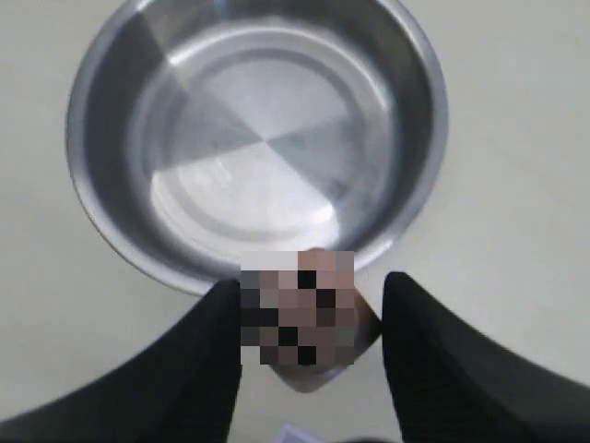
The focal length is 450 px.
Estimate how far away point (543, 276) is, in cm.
24.6
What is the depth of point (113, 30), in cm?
22.4
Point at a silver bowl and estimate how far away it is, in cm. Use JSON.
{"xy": [259, 138], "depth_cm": 26.0}
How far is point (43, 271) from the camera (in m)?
0.249
